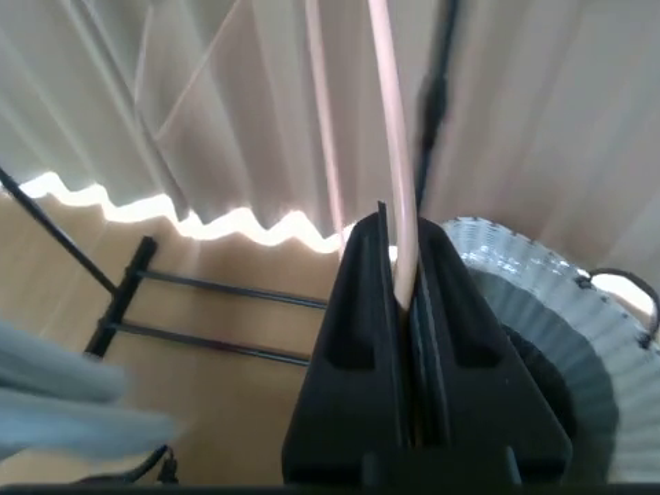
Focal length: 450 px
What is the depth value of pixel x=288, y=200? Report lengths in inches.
It's 49.5 in away.
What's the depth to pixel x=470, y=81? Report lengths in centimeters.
Around 86.0 cm.
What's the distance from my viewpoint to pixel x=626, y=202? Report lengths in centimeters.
Around 94.0 cm.
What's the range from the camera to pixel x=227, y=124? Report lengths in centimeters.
101.8 cm from the camera.
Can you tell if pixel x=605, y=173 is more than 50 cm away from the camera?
yes
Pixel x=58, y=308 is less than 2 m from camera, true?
yes
